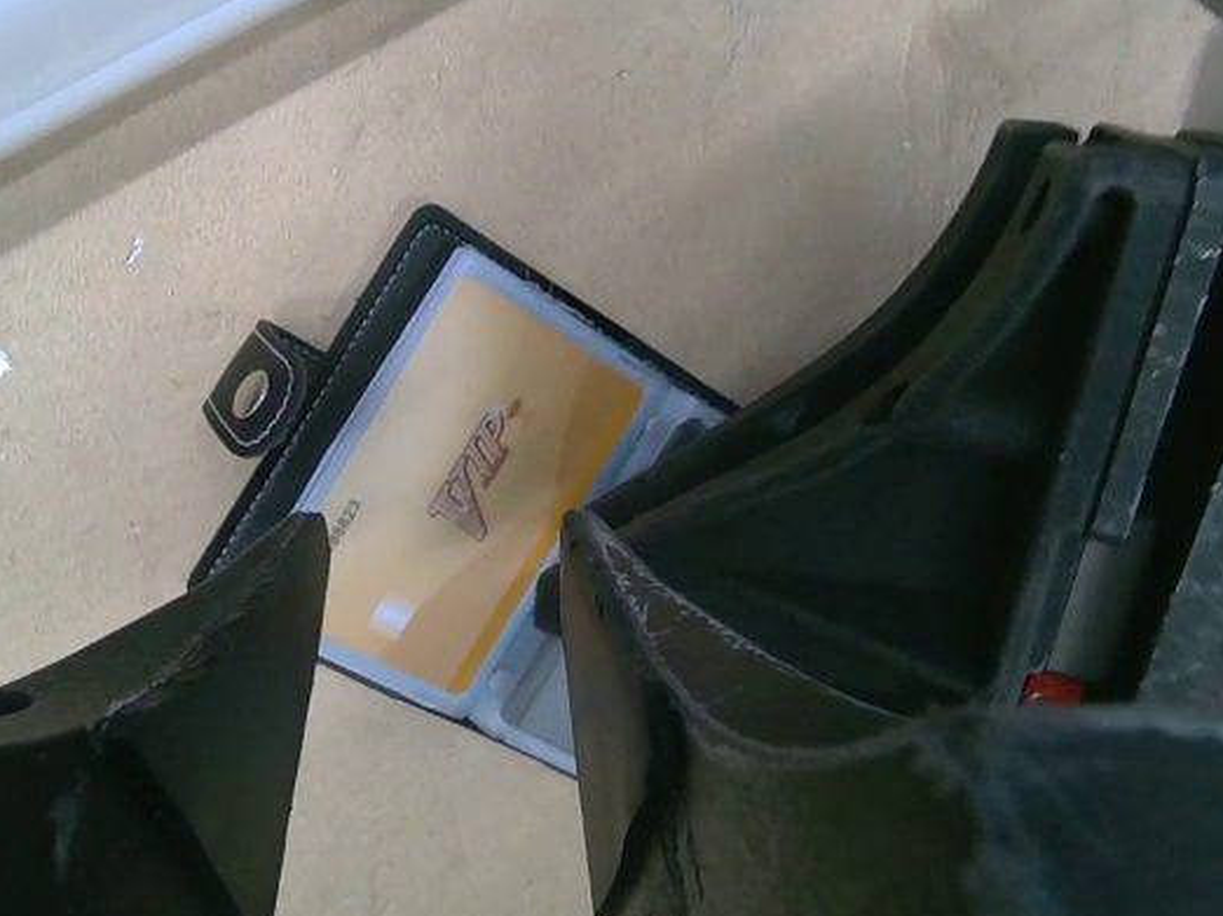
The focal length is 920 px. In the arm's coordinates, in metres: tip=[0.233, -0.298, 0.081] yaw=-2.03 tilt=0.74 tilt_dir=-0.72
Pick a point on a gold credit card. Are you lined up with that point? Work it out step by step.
Gold credit card: pixel (504, 418)
Going straight down, the gripper lands at: (391, 456)
Offset right in the picture ≈ 0.026 m
Offset up in the picture ≈ 0.007 m
Picture right, in the arm's axes = (cos(yaw), sin(yaw)) = (cos(-2.03), sin(-2.03)) = (-0.443, -0.896)
Picture up, in the arm's axes = (-sin(yaw), cos(yaw)) = (0.896, -0.443)
Move = offset right × picture right + offset up × picture up = 0.026 × (-0.443, -0.896) + 0.007 × (0.896, -0.443) = (-0.005, -0.026) m
Target = tip + move = (0.233, -0.298) + (-0.005, -0.026) = (0.228, -0.324) m
Length of the move = √((-0.005)² + (-0.026)²) = 0.026 m
Lined up (within 0.02 m)? 0.026 ≥ 0.02, so no
